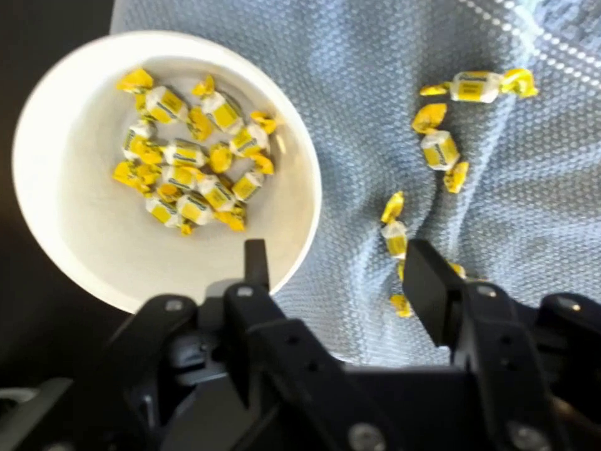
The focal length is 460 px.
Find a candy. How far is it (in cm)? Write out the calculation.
Position in the image: (221, 111)
Opposite edges: (198, 83), (238, 132)
Span in the image = √((238 - 198)² + (132 - 83)²) = 63 px
Physical span ≈ 3.6 cm
Depth = focal length · physical span / span in the image = 460 · 3.6 / 63 = 26.3 cm
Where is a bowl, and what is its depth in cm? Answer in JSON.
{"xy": [126, 257], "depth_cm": 28.8}
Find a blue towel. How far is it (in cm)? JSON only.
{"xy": [544, 227], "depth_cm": 29.4}
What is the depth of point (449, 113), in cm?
26.8
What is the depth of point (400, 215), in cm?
29.8
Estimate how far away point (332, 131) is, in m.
0.271
